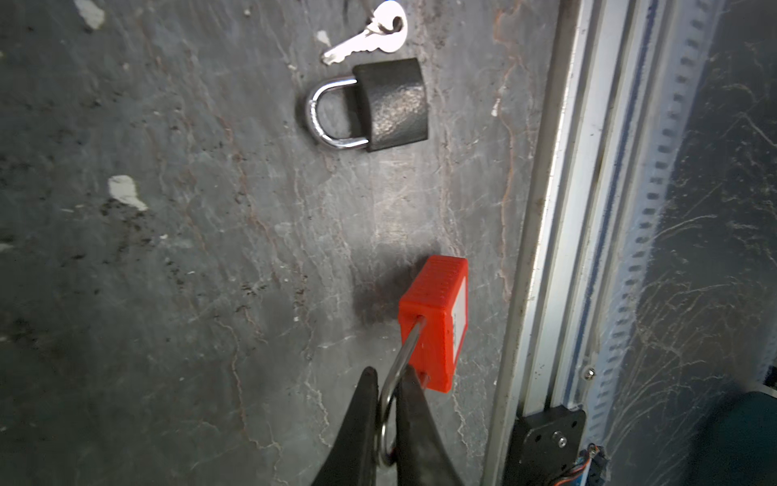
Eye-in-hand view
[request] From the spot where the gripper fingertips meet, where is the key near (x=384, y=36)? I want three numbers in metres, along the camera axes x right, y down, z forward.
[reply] (-0.001, -0.127, 0.021)
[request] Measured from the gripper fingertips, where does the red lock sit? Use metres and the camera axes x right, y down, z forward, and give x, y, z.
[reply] (0.019, -0.024, 0.018)
